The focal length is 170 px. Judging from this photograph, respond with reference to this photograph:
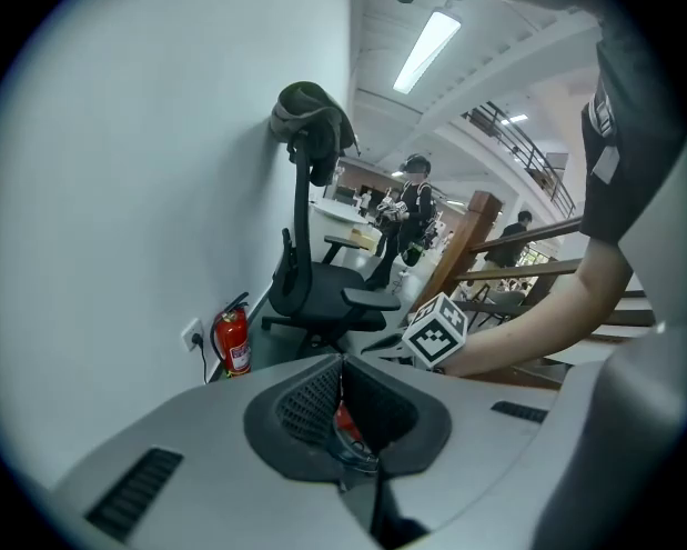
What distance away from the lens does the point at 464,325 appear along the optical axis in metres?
0.220

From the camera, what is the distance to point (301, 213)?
0.495 m

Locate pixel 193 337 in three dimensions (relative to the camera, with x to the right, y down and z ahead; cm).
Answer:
(-52.0, 21.8, 44.8)

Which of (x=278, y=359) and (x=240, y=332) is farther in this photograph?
(x=278, y=359)

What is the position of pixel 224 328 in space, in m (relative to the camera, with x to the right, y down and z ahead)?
(-0.461, 0.208, 0.556)

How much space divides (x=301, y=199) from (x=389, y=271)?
1827 mm

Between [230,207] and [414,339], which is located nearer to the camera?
[414,339]

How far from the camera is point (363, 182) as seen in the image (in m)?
4.877

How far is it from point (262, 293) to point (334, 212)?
87.2 cm

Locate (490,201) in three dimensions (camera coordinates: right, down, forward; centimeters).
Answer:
(106.7, -53.2, 93.5)

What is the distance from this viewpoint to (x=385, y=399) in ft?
0.219

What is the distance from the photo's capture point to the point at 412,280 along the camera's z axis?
2.956m

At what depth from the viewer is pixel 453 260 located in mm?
1192

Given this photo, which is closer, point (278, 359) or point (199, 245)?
point (199, 245)

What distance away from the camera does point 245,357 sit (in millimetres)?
687

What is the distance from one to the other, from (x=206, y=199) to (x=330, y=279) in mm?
745

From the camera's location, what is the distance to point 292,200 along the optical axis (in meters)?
1.296

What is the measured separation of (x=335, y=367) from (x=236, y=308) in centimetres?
69.2

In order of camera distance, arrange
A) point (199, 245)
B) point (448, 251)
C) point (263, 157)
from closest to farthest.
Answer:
1. point (199, 245)
2. point (263, 157)
3. point (448, 251)

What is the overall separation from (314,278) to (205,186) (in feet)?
2.285

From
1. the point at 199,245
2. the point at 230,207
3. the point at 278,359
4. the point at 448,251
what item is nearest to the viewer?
the point at 199,245

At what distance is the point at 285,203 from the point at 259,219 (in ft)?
1.400

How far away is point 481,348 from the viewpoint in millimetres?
190
